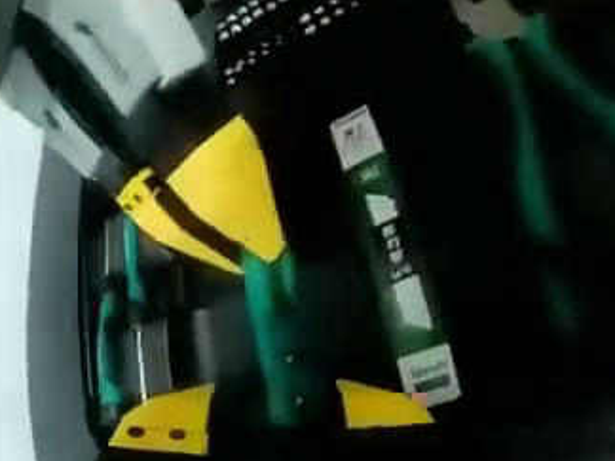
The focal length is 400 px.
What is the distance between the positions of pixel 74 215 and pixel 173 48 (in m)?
0.24

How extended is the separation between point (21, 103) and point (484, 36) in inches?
7.05

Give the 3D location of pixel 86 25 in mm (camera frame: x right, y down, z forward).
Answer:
(-66, -61, 96)

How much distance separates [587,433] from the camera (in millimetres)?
76

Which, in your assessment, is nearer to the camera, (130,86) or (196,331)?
(130,86)

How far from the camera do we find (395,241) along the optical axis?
0.12 m

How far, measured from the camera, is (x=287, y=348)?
0.13m

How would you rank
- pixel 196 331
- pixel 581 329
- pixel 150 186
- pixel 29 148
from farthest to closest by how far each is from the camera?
pixel 29 148, pixel 196 331, pixel 150 186, pixel 581 329

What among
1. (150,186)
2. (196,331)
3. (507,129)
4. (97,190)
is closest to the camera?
(507,129)

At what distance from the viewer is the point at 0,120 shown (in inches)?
14.69

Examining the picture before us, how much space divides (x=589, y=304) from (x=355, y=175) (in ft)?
0.28

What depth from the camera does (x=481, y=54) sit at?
11.9 cm

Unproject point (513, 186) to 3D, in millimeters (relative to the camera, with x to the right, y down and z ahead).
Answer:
(60, -12, 106)

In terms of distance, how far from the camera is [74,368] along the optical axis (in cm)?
24.2

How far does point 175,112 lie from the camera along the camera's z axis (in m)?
0.11

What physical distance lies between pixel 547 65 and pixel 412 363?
0.336 ft

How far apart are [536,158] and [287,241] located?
8.9 cm

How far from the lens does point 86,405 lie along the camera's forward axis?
0.19 meters

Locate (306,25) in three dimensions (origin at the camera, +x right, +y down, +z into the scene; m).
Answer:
(0.001, -0.093, 0.166)

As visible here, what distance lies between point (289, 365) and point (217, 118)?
0.08m

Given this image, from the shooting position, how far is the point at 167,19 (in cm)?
9.9

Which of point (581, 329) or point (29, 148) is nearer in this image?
point (581, 329)

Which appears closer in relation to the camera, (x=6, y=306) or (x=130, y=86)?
(x=130, y=86)
